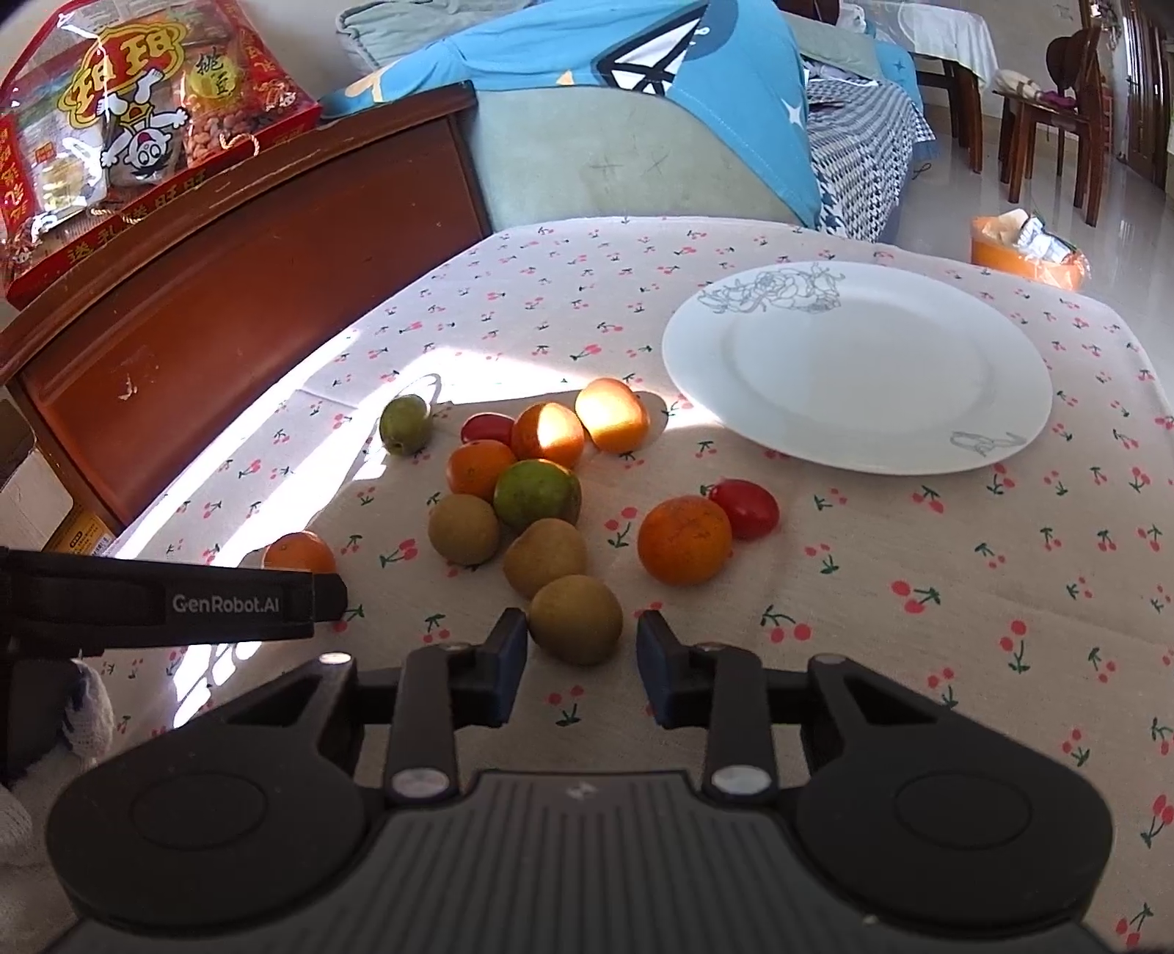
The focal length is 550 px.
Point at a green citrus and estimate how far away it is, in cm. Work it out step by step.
Location: (538, 494)
Edge pixels: (492, 502), (580, 488)
Span in pixels = √((580 − 492)² + (502 − 488)²) = 89 px
Physical span ≈ 3.3 cm
Distance = focal length × physical span / span in pixels = 550 × 3.3 / 89 = 20.4 cm
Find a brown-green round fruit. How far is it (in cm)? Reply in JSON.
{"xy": [577, 618], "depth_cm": 16.2}
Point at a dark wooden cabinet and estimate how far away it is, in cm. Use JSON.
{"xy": [243, 294], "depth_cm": 33.4}
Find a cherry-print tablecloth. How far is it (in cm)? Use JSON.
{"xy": [954, 588], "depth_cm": 15.4}
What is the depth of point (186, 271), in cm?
28.8
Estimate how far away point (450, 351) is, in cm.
34.2
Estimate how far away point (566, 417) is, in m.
0.228
